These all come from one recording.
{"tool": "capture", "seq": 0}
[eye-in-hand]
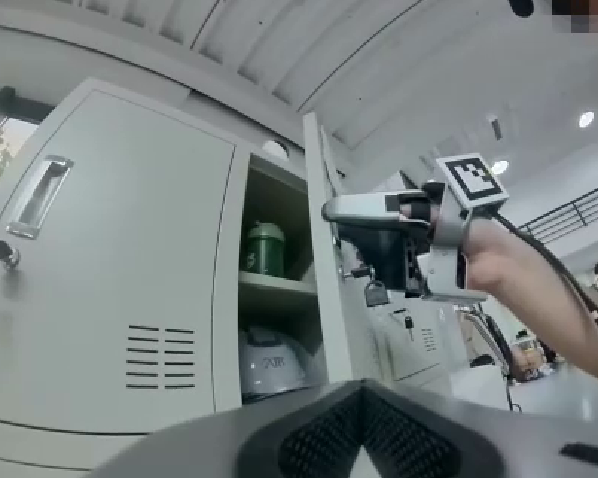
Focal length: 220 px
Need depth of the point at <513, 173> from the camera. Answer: About 3.921 m
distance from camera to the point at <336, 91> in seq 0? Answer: About 1.292 m
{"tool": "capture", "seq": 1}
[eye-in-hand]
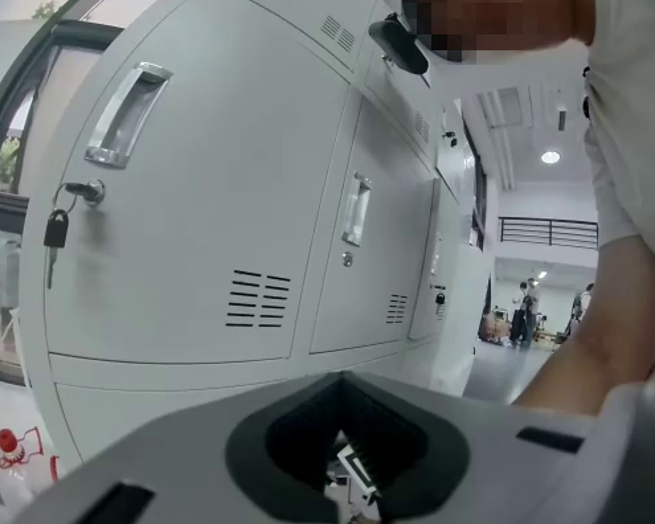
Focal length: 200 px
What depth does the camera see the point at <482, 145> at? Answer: About 3.670 m
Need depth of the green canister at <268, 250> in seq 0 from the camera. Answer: About 0.464 m
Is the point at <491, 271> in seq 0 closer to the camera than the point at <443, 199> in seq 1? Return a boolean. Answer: True
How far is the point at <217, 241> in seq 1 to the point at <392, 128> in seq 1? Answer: About 0.367 m
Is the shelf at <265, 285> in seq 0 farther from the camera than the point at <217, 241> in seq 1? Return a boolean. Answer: True
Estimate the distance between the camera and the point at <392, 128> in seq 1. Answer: About 0.337 m
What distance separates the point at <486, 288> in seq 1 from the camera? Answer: About 0.934 m
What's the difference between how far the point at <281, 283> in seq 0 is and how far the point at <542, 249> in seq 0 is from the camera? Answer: About 0.244 m
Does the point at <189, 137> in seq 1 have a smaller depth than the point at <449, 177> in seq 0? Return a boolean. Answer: True
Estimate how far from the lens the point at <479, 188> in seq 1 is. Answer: About 4.231 m
